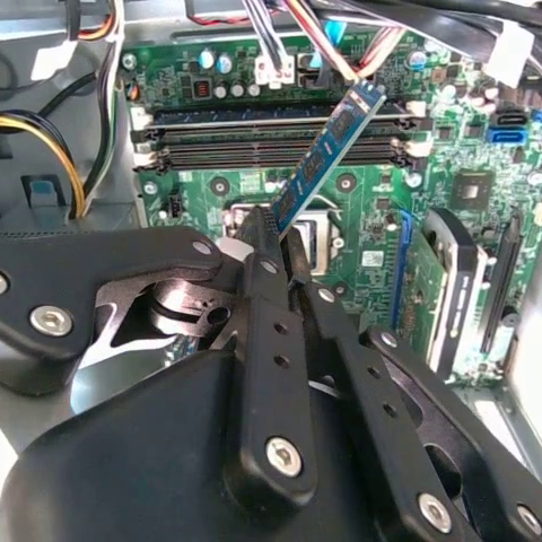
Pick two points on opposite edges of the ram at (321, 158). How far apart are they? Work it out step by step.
Real size ≈ 5.7 cm
Opposite edges: (276, 222), (373, 86)
Apparent size = √((373 - 276)² + (222 - 86)²) = 167 px
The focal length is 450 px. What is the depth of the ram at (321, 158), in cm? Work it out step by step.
Depth = focal length · real size / apparent size = 450 · 5.7 / 167 = 15.4 cm
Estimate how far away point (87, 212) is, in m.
0.284
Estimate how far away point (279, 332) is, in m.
0.098
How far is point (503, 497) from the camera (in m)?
0.082
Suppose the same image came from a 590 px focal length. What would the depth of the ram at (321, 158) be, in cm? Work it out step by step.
Depth = focal length · real size / apparent size = 590 · 5.7 / 167 = 20.1 cm
